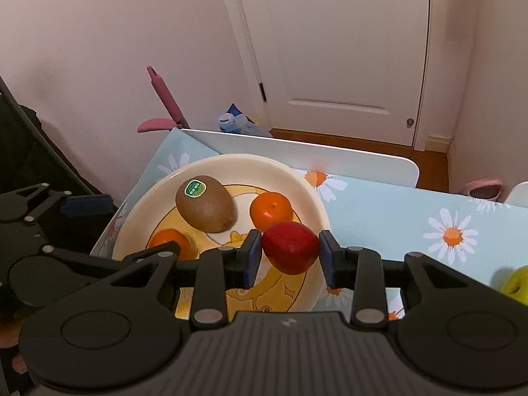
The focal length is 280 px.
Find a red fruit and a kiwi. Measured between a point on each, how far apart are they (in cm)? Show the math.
Red fruit: at (289, 244), depth ≈ 13.0 cm
Kiwi: at (205, 204), depth ≈ 23.6 cm
Difference across the image ≈ 7.4 cm
Depth difference = 23.6 - 13.0 = 10.6 cm
Straight-line distance = sqrt(difference across the image^2 + depth difference^2) = sqrt(7.4^2 + 10.6^2) = 12.9 cm
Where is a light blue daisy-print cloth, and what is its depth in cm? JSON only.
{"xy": [484, 239], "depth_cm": 20.2}
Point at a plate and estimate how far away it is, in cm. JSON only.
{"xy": [246, 174], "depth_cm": 27.7}
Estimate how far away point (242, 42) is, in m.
1.16
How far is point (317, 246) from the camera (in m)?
0.13
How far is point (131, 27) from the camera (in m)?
0.64
